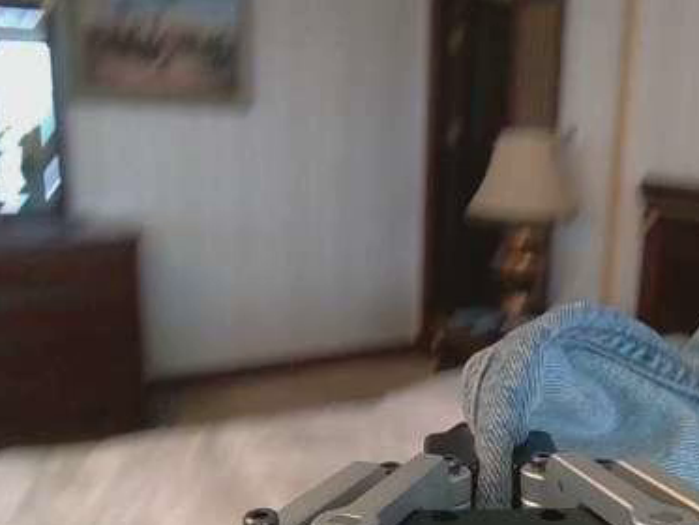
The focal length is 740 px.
more distant of the surface at [214, 375] / the surface at [536, 12]: the surface at [214, 375]
the surface at [32, 126] depth: 3.36 metres
the surface at [45, 10] range from camera: 3.30 metres
the surface at [458, 237] range from camera: 4.10 metres
real distance the surface at [458, 237] to the surface at [593, 83]: 1.45 metres
the surface at [593, 83] camera range: 2.81 metres
the surface at [529, 4] camera distance: 3.12 metres
